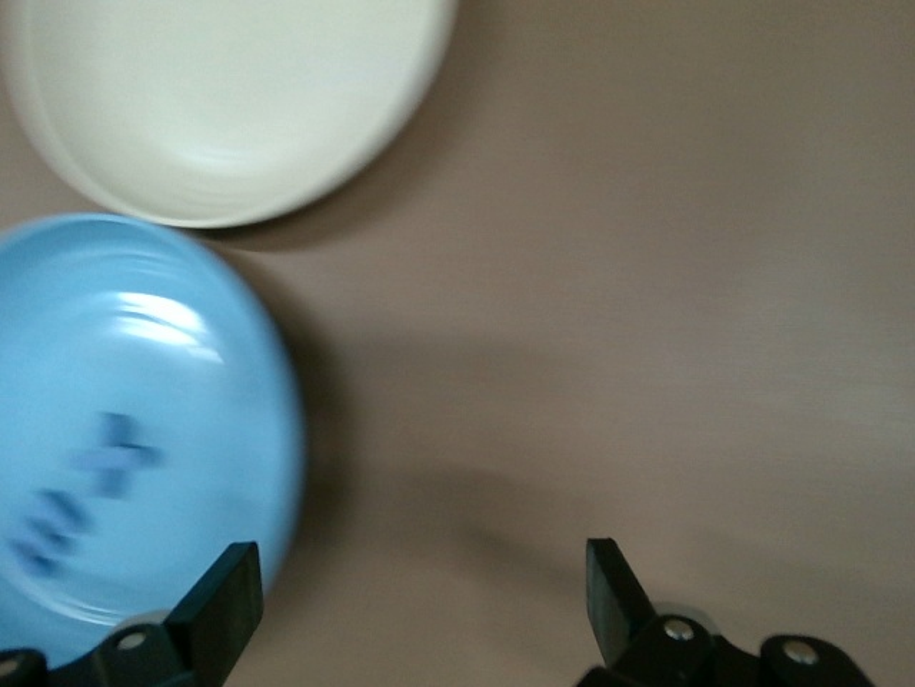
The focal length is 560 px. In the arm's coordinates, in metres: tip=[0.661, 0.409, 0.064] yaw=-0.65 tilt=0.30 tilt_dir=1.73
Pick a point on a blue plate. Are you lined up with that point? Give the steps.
Blue plate: pixel (153, 432)
Going straight down, the gripper lands at: (467, 503)
Offset right in the picture ≈ -0.147 m
Offset up in the picture ≈ 0.029 m
Picture right, in the arm's axes = (cos(yaw), sin(yaw)) = (cos(-0.65), sin(-0.65)) = (0.796, -0.605)
Picture up, in the arm's axes = (-sin(yaw), cos(yaw)) = (0.605, 0.796)
Move = offset right × picture right + offset up × picture up = -0.147 × (0.796, -0.605) + 0.029 × (0.605, 0.796) = (-0.099, 0.112) m
Goal = tip + move = (0.661, 0.409) + (-0.099, 0.112) = (0.562, 0.521) m
Length of the move = √((-0.099)² + 0.112²) = 0.149 m
Lined up (within 0.02 m)? 0.149 ≥ 0.02, so no
